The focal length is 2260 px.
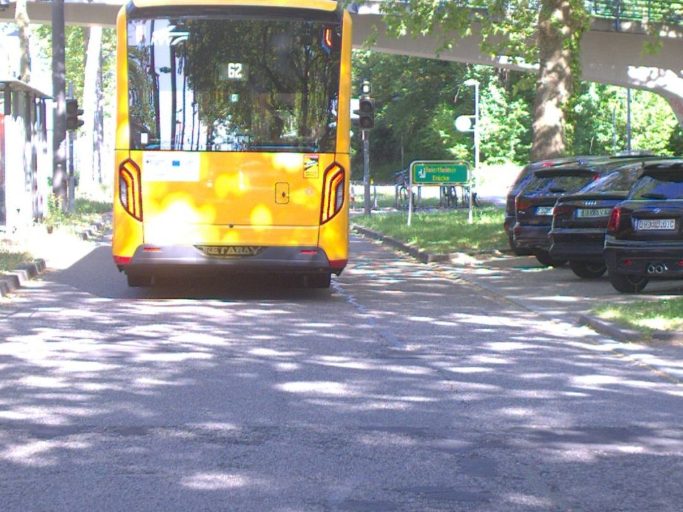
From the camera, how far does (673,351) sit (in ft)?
60.1

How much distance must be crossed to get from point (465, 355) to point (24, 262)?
11.8 meters

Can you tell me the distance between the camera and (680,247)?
24.1 meters

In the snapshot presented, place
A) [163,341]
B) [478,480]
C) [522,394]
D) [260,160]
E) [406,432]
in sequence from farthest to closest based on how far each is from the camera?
[260,160]
[163,341]
[522,394]
[406,432]
[478,480]

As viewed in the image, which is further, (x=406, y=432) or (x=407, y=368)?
(x=407, y=368)

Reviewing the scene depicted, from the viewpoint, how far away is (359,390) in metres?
15.5

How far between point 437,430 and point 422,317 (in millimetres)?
9442

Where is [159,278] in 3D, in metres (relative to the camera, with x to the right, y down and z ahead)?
(-2.02, 0.25, 25.02)

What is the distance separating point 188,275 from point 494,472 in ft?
44.7

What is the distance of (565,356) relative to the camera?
1817 cm

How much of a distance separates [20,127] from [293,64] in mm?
17460

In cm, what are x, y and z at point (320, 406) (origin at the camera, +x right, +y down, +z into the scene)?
(-13, 95, 1445)

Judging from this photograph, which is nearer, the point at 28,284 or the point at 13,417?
the point at 13,417

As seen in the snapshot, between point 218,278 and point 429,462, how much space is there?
13460mm

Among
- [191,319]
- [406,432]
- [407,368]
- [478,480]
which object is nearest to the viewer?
[478,480]

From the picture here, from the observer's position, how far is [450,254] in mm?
34174

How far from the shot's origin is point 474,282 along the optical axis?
28990mm

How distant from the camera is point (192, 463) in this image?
11.4 meters

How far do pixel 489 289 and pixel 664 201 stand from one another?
3.47 meters

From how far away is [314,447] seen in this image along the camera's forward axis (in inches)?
479

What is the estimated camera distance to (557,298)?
2497 cm

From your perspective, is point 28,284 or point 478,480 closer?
point 478,480

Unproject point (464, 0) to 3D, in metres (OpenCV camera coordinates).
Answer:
(3.10, -6.38, 56.81)
